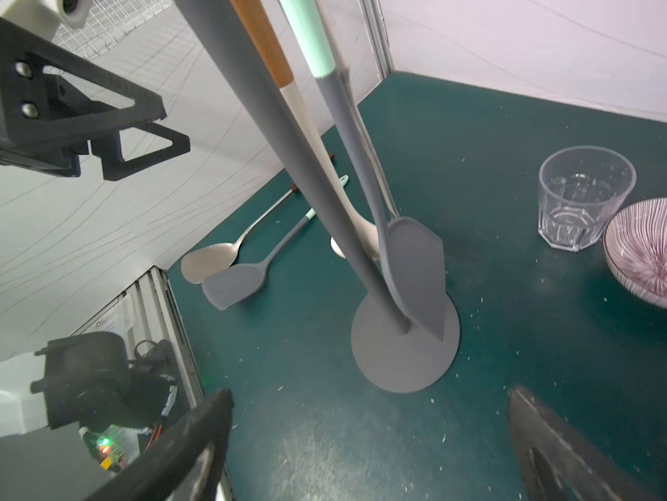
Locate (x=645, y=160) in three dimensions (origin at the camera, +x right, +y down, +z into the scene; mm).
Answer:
(436, -117, 340)

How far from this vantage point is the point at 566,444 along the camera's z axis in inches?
2.54

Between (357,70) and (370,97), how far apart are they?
0.224 ft

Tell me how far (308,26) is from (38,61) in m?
0.179

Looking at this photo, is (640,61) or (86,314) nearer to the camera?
(640,61)

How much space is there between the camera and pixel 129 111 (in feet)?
0.627

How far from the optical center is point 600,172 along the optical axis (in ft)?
0.938

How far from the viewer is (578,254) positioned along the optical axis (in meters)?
0.314

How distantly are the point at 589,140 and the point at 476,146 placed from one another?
16.7cm

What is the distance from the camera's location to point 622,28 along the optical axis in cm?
35.0

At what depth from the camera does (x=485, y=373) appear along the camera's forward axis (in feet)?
0.964

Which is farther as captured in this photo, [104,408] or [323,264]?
[323,264]

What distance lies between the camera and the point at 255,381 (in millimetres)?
411

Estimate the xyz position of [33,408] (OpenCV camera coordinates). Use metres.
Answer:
(-0.298, 0.148, 0.326)

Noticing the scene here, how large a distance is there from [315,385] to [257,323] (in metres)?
0.149

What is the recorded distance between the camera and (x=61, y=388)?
33.0 centimetres

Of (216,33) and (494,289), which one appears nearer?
(216,33)

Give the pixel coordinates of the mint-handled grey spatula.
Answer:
(415, 268)
